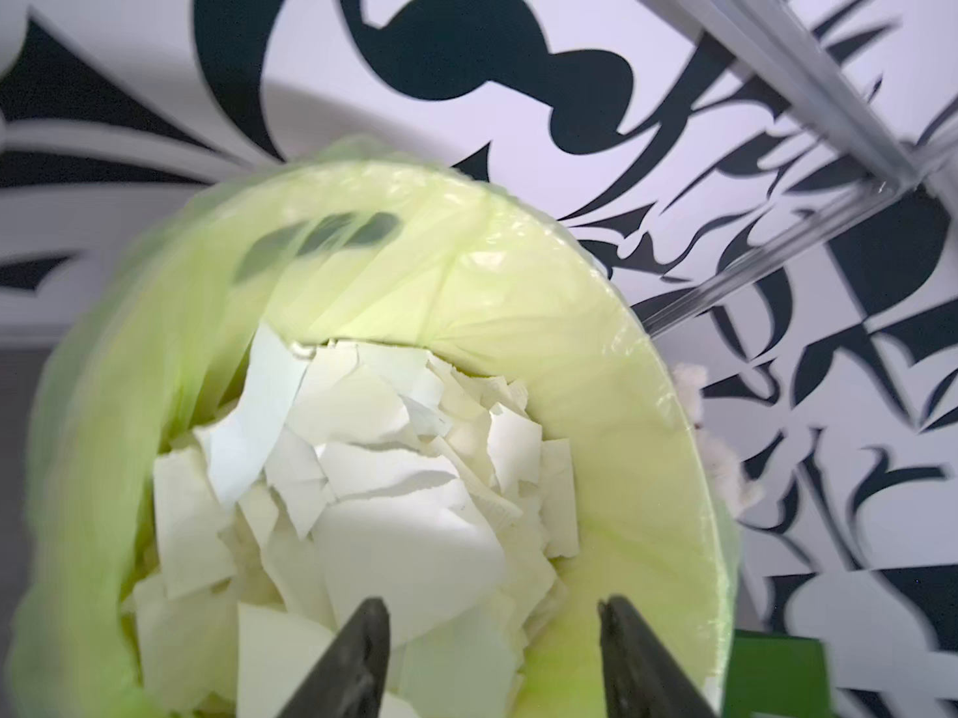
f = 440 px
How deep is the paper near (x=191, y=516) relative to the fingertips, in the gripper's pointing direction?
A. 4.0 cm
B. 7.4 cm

B. 7.4 cm

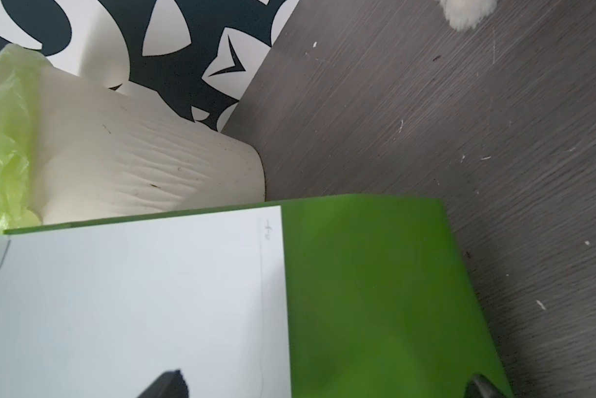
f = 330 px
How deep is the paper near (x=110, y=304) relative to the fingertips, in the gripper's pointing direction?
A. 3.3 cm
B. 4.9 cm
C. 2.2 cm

B. 4.9 cm

